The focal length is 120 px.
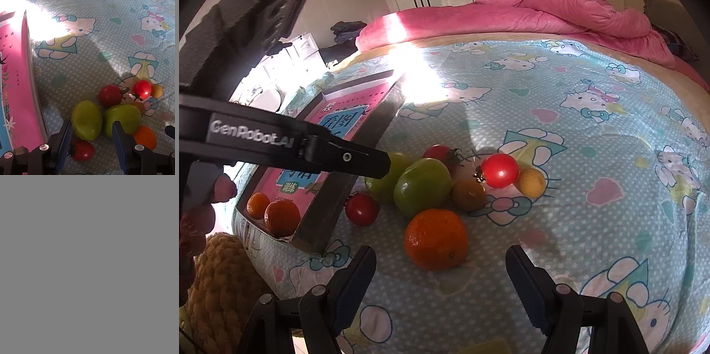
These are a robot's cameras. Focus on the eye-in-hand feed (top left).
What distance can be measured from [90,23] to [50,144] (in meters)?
0.22

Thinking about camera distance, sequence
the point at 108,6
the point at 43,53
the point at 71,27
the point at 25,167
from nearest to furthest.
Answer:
the point at 25,167, the point at 43,53, the point at 71,27, the point at 108,6

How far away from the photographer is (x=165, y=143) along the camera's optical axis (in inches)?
6.19

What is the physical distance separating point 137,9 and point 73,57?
0.23 metres

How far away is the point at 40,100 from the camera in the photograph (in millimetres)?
163

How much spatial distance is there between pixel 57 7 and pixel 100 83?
19.8 cm

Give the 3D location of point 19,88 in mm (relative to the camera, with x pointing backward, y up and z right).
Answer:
(-157, 0, -95)

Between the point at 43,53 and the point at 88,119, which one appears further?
the point at 43,53

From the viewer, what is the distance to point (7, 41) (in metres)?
0.17

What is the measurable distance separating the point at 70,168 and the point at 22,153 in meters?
0.07

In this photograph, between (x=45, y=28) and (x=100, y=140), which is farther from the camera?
(x=45, y=28)

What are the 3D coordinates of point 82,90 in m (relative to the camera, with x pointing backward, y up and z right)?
(-0.175, -0.005, -0.007)

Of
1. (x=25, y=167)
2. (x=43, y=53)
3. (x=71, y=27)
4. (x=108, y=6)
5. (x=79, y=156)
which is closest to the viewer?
(x=25, y=167)

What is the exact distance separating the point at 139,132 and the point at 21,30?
0.814 ft

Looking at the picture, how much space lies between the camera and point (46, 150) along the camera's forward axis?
0.07 m

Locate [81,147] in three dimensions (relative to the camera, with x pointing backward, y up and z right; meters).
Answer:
(-0.134, -0.070, -0.007)

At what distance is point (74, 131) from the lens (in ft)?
0.46

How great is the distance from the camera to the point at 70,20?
218 millimetres

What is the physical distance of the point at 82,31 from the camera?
0.21 meters

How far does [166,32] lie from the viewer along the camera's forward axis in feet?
0.80

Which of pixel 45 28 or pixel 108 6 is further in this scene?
pixel 108 6

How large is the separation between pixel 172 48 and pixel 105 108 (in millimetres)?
219

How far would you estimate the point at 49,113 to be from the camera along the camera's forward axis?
15.9 centimetres
